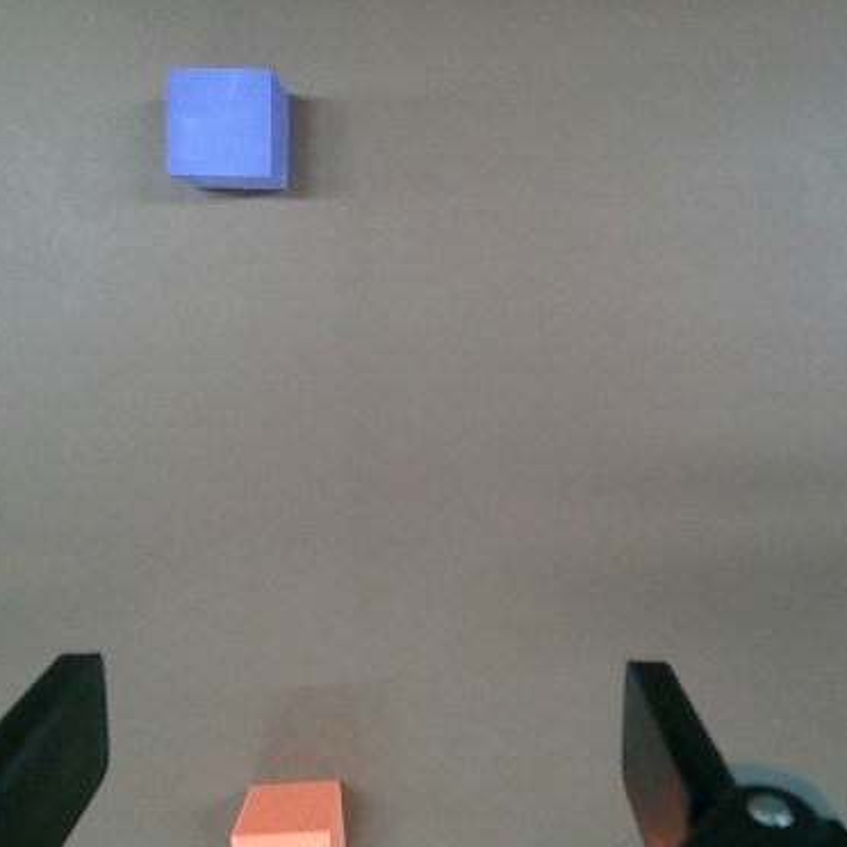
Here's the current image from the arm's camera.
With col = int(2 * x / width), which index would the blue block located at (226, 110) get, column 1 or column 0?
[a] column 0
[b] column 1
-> a
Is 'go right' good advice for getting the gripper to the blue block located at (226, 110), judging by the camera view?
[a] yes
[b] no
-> b
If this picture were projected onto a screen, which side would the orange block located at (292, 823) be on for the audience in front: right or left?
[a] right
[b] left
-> b
